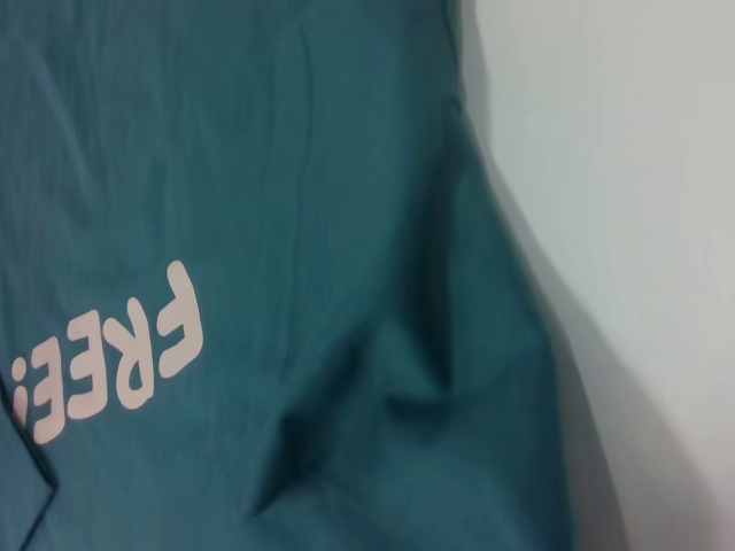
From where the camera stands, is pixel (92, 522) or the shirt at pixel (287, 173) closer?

The shirt at pixel (287, 173)

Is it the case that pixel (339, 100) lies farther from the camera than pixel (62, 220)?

No

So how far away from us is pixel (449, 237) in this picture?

8.8 in

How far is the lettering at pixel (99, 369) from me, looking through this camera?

14.0 in

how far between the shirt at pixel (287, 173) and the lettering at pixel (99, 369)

6.1 in

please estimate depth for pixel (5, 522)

15.7 in

